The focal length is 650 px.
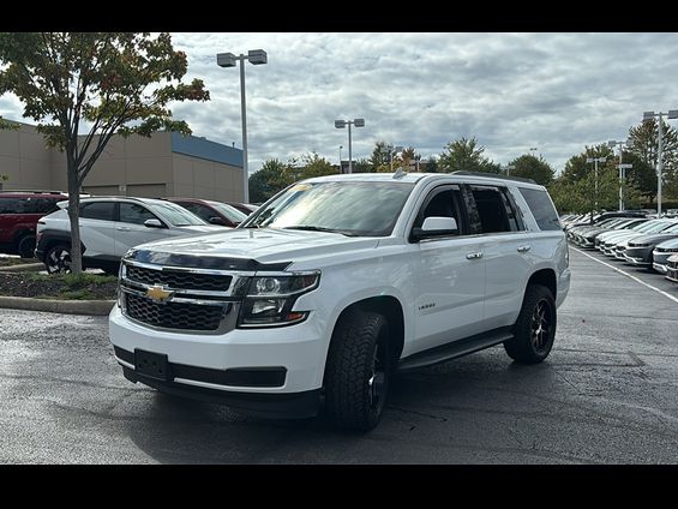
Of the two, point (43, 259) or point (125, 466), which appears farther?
point (43, 259)

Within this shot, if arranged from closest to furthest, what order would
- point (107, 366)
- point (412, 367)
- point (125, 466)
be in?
point (125, 466) < point (412, 367) < point (107, 366)

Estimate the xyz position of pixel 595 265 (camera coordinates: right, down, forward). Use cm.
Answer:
(798, 35, 2011)

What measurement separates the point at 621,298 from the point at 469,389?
7.71 meters

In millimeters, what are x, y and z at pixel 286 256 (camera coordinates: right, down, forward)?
(-344, 12, 4238)

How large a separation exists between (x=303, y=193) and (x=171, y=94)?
22.5 feet

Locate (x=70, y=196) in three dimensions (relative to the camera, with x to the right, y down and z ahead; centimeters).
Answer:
(-485, -105, 1174)

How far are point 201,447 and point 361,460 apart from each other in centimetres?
109

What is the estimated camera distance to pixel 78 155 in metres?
12.1

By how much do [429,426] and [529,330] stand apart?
2.33 m

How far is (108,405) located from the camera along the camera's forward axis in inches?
206

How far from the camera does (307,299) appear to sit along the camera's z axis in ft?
13.7

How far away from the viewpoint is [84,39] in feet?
35.4

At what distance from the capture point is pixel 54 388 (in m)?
5.69

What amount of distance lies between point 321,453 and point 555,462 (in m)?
1.50

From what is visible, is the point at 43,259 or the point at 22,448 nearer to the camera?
the point at 22,448

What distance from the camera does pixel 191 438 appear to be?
451 cm

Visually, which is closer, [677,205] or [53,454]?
[53,454]

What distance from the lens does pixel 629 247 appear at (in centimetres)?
1829

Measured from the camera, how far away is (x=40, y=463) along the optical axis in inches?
158

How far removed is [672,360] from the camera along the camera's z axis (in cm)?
718

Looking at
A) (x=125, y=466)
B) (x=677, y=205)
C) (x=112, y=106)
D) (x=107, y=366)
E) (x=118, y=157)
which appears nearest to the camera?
(x=125, y=466)

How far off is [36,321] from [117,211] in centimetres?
433
